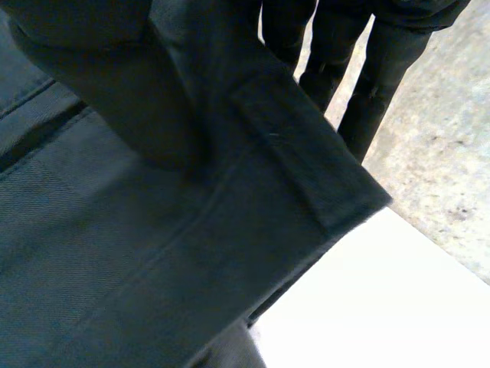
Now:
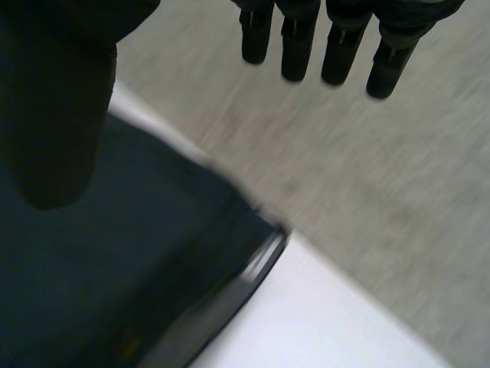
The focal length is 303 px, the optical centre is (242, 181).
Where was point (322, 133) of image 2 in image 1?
out of view
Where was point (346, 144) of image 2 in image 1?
out of view
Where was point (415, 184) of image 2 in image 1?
out of view
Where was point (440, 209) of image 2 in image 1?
out of view
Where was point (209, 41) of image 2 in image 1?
[351, 69]
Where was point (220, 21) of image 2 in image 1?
[364, 48]
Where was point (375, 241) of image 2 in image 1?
out of view
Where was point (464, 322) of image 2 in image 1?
out of view
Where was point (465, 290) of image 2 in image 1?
out of view
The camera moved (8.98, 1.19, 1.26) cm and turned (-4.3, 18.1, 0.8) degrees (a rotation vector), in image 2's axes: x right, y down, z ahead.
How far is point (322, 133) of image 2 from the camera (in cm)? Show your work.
Match in image 1: out of view, so can't triangulate
Depth: about 55.8 cm
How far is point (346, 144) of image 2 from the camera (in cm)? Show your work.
Match in image 1: out of view, so can't triangulate
Depth: about 54.5 cm
